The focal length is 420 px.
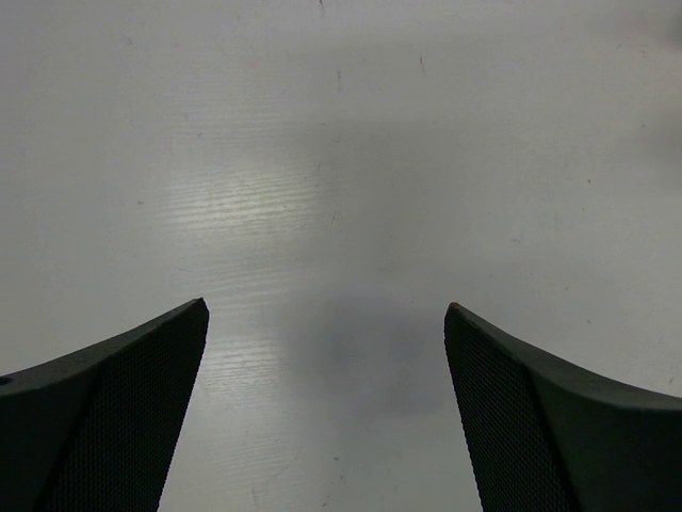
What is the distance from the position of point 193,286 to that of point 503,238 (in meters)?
0.238

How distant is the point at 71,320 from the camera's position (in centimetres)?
29.8

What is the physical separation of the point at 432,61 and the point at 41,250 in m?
0.319

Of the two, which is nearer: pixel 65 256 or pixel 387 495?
pixel 65 256

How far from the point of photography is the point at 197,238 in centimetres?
30.4

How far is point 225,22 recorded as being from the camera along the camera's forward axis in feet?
0.988

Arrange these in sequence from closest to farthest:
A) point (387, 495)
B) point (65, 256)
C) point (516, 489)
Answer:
point (516, 489), point (65, 256), point (387, 495)

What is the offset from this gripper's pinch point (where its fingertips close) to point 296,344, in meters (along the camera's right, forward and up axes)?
(-0.026, 0.163, -0.046)

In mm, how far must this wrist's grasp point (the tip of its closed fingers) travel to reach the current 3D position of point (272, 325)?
170

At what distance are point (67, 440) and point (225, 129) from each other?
26.4cm

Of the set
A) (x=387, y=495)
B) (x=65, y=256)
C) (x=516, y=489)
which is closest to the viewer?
(x=516, y=489)

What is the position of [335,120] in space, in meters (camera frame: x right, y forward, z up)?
(-0.003, 0.310, 0.103)

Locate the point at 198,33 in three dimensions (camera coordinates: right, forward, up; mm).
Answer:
(-102, 300, 163)

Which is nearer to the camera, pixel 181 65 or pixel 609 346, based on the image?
pixel 181 65

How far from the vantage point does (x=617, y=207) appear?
0.332 metres

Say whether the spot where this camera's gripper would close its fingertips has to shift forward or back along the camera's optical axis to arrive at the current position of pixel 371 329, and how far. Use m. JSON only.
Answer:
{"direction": "forward", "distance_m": 0.168}

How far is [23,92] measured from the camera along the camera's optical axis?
29.1 centimetres

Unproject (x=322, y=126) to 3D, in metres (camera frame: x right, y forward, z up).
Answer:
(-0.013, 0.309, 0.098)

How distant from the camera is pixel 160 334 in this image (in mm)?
113

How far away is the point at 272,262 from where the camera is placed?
1.015 feet

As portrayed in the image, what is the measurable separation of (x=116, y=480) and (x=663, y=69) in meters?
0.441

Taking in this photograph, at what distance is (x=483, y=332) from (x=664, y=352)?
12.96 inches

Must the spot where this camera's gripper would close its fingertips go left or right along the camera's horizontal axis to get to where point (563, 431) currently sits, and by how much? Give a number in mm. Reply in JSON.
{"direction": "right", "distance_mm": 43}

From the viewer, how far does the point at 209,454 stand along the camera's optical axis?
31.0 cm

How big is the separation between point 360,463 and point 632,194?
0.304m

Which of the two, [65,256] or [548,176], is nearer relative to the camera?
[65,256]

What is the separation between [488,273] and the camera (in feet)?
1.063
